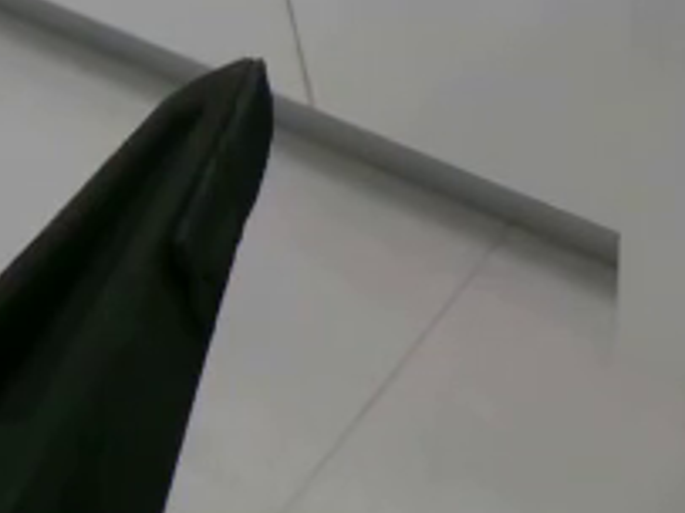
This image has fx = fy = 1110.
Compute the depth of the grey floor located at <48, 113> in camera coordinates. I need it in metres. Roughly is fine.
1.05
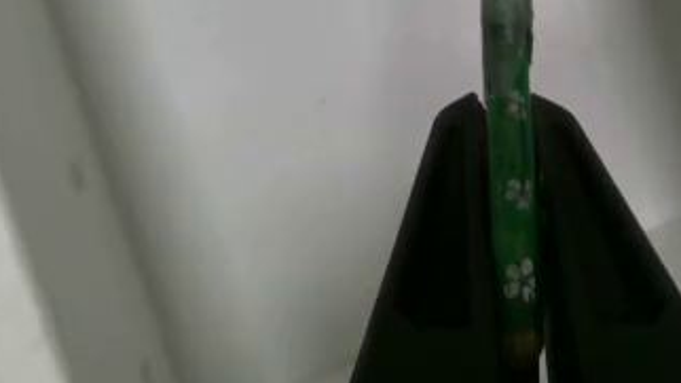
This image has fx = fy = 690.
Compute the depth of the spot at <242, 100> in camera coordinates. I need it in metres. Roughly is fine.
0.28
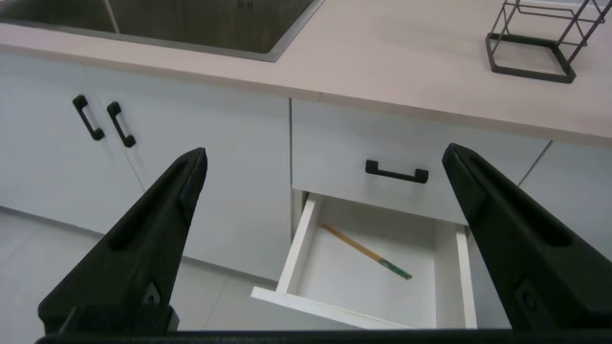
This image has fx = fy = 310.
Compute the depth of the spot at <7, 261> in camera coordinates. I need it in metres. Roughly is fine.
1.02
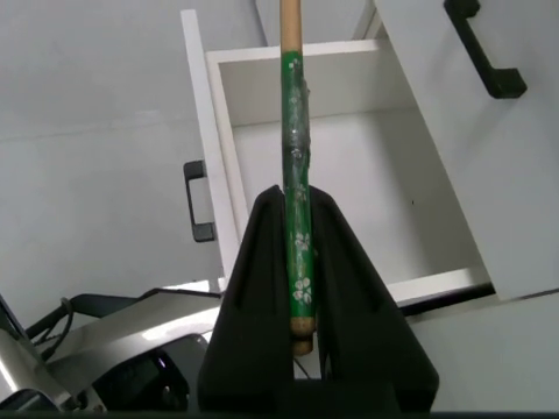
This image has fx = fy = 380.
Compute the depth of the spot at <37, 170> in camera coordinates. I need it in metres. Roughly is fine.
0.90
